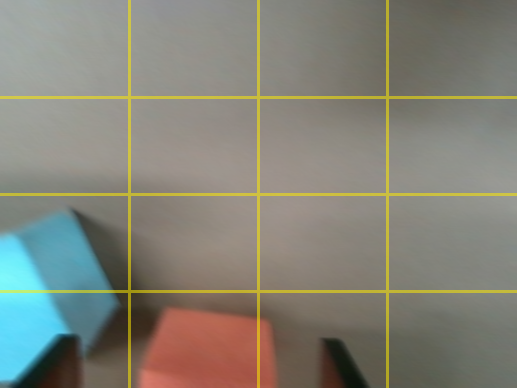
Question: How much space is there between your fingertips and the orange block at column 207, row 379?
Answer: 1.3 centimeters

